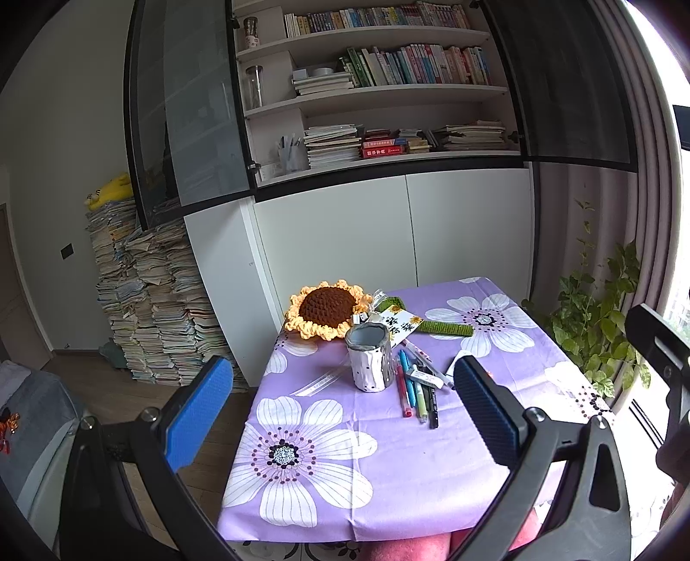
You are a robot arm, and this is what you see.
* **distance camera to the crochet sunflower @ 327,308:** 57.6 cm
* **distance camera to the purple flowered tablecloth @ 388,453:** 29.9 cm
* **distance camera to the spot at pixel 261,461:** 30.4 cm
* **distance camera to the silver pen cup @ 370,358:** 38.5 cm
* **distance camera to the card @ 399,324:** 53.9 cm
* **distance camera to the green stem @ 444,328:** 51.2 cm
